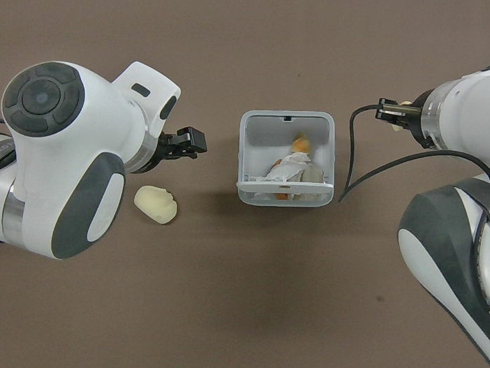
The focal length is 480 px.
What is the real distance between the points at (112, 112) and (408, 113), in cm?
33.3
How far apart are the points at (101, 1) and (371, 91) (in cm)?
54.9
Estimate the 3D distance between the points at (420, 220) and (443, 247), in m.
0.031
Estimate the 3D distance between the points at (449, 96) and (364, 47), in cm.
47.5
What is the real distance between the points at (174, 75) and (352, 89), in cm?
33.7
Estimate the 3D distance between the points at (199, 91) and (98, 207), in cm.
47.5
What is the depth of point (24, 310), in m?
0.830
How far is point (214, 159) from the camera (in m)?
0.882
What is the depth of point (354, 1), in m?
0.928
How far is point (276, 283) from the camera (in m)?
0.853
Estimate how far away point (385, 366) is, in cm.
83.4
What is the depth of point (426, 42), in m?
0.922
